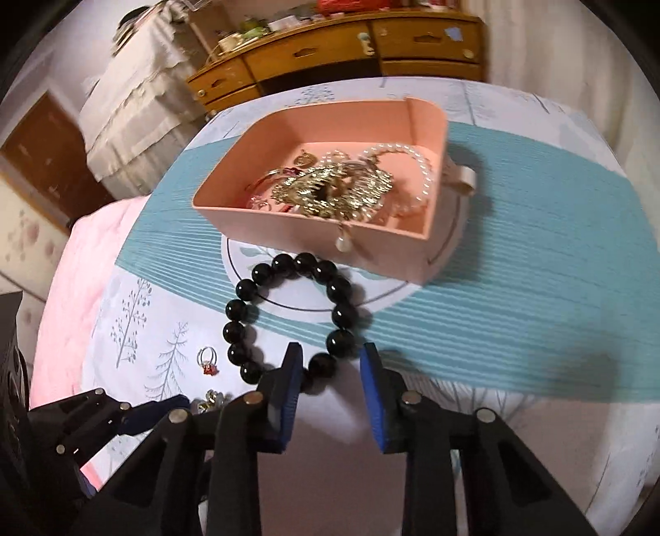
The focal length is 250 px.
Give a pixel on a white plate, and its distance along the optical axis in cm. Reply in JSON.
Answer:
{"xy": [305, 293], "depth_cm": 15.9}

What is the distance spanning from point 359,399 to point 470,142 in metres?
0.224

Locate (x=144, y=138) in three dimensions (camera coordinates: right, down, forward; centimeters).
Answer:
(-103.0, -80.8, 92.9)

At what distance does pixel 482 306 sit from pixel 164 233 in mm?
318

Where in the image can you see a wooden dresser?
[330,50]

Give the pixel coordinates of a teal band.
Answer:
[536,256]

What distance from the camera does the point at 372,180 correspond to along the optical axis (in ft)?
0.449

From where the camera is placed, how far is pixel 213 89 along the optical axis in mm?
760

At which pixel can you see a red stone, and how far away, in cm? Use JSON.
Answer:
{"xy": [208, 361], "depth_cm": 15.9}

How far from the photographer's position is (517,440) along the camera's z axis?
5.0cm

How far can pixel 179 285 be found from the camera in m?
0.201

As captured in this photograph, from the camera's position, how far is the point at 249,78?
0.713m

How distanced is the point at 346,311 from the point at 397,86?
305 mm

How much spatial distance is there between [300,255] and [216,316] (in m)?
0.081

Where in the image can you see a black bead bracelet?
[289, 318]

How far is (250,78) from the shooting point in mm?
712

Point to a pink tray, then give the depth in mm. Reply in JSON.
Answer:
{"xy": [264, 225], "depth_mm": 149}

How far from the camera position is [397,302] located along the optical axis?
14.0 centimetres

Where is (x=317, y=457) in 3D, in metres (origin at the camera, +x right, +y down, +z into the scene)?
(-0.008, 0.095, 0.115)

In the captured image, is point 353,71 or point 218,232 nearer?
point 218,232

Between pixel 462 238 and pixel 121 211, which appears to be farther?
pixel 121 211

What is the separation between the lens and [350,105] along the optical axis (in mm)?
169

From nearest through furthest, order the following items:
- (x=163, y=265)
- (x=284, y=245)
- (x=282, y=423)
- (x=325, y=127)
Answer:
1. (x=282, y=423)
2. (x=284, y=245)
3. (x=325, y=127)
4. (x=163, y=265)
